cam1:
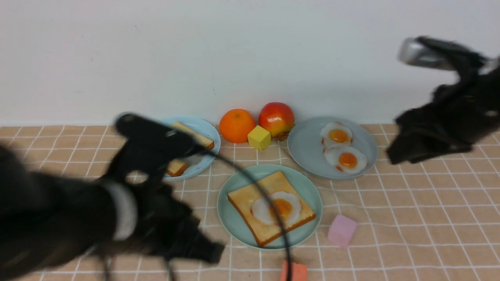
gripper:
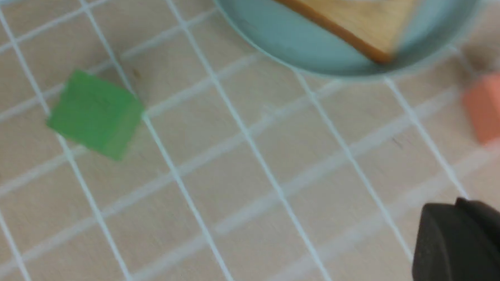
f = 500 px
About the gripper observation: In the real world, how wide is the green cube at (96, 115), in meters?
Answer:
0.05
